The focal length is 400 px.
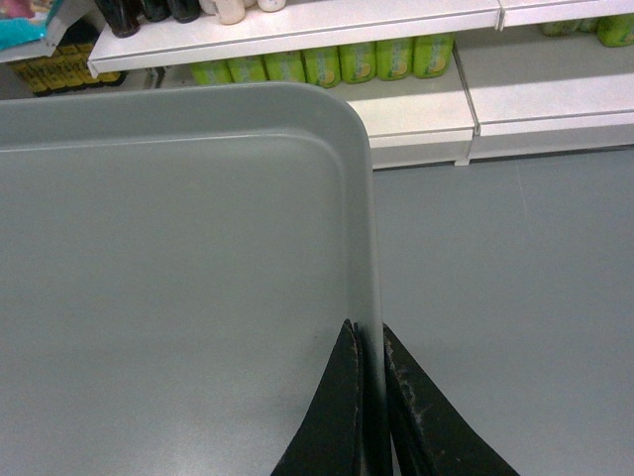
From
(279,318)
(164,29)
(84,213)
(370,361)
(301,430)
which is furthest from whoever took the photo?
(164,29)

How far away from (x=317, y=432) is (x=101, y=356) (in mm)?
75

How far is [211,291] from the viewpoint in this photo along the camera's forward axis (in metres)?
0.115

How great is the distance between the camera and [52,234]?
0.131 meters

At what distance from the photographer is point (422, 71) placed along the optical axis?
1.075m

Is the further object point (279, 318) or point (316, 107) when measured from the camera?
point (316, 107)

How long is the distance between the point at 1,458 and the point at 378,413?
0.091 m

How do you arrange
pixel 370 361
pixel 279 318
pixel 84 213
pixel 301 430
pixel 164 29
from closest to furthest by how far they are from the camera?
pixel 301 430 < pixel 370 361 < pixel 279 318 < pixel 84 213 < pixel 164 29

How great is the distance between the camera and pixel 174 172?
140 millimetres

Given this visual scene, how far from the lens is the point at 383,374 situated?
0.269 feet

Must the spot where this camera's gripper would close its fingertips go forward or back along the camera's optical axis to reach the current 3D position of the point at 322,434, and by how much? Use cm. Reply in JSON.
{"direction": "back", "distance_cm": 3.7}

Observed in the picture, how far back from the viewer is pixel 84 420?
0.100 metres

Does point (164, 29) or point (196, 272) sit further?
point (164, 29)

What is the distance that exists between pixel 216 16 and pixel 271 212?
96.1cm

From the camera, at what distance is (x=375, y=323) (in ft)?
0.291

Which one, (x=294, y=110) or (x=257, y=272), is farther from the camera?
(x=294, y=110)

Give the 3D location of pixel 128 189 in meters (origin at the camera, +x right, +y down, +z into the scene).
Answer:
(-0.068, -0.019, 0.137)

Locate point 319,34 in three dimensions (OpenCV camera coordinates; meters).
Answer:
(-0.011, -0.445, 0.832)

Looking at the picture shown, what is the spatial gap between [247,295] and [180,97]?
8.8 centimetres

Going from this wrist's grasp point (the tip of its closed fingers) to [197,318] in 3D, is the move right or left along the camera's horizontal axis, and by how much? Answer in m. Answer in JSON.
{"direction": "left", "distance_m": 0.045}

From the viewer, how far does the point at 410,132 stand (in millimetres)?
1006

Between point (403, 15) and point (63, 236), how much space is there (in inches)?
34.55

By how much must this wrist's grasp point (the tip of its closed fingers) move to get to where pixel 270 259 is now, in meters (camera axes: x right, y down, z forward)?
(-0.025, -0.019, 0.018)

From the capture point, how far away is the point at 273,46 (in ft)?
2.791

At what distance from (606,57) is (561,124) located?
274 mm

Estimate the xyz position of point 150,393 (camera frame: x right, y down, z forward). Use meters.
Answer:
(-0.045, 0.038, 0.101)

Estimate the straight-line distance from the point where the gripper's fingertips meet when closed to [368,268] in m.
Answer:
0.018
